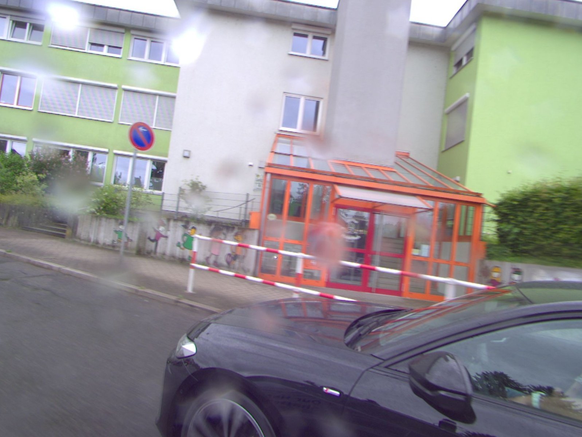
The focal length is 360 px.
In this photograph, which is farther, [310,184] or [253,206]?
[253,206]

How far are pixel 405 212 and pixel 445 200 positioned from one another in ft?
3.76

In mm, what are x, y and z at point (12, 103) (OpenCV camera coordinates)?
(-16833, -6643, 21960)

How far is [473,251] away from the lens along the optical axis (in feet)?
32.2

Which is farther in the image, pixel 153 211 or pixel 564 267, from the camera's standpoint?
pixel 153 211

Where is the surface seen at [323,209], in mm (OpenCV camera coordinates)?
(1075, -296, 11774)

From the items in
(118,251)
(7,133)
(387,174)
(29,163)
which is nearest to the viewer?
(118,251)

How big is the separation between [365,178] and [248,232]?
3438mm

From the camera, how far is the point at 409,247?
31.9 ft

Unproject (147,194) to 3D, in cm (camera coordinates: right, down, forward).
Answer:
(-728, -117, 1831)

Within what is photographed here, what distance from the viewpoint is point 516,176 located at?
13738 millimetres

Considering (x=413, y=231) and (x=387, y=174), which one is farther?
(x=387, y=174)

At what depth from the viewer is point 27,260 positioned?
776cm

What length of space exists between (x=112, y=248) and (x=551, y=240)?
11.8 meters

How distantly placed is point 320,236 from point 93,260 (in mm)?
6511

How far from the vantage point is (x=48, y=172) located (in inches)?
612

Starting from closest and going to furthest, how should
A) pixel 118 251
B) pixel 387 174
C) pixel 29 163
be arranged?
pixel 118 251 < pixel 387 174 < pixel 29 163

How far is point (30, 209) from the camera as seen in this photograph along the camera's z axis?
13.7 m

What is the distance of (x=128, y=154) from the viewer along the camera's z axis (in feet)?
59.9

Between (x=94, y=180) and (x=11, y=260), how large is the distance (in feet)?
38.8

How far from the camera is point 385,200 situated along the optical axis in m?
9.50

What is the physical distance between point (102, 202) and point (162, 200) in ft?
21.1

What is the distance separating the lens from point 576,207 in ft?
24.8
